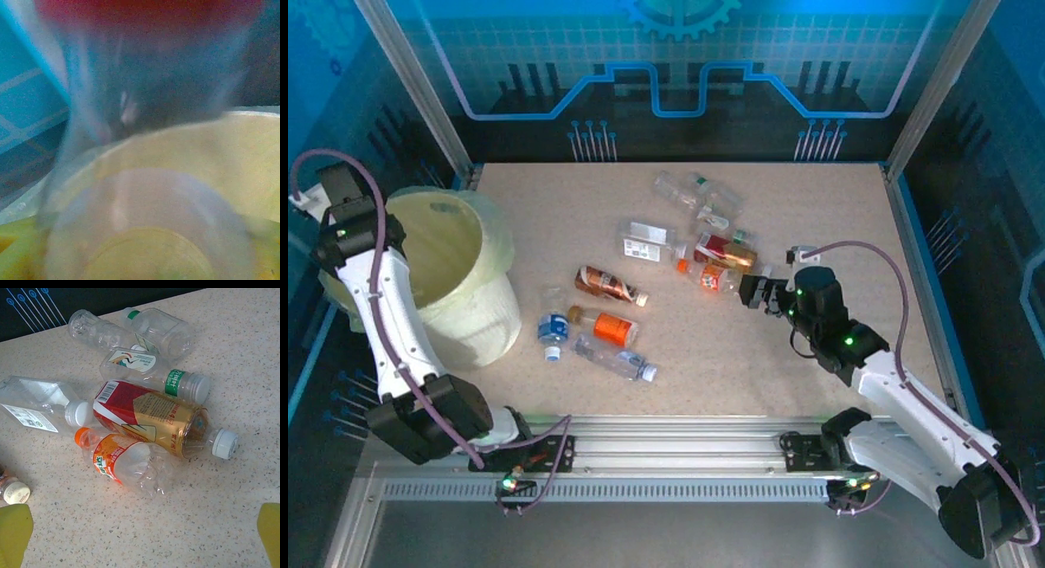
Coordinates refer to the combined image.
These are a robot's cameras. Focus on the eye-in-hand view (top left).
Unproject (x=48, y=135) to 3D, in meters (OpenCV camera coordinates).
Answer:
(-0.061, -0.003, 0.153)

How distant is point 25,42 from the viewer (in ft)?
0.322

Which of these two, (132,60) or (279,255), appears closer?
(279,255)

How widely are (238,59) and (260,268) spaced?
17.1 centimetres

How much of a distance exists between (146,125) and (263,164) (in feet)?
0.299

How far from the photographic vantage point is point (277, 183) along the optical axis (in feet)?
0.593

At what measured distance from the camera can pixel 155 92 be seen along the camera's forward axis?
0.161 m

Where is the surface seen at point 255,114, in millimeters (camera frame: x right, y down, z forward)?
(66, -14, 128)

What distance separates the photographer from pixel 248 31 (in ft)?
0.546

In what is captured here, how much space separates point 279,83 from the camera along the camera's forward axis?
293 mm

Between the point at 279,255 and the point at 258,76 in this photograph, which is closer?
the point at 279,255

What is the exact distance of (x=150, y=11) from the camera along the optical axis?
0.115 m

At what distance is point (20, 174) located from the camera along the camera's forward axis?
0.173m

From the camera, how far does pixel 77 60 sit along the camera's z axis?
0.118 metres

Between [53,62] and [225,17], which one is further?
[225,17]

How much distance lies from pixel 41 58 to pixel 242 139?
125 mm

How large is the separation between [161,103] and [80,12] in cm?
8.7
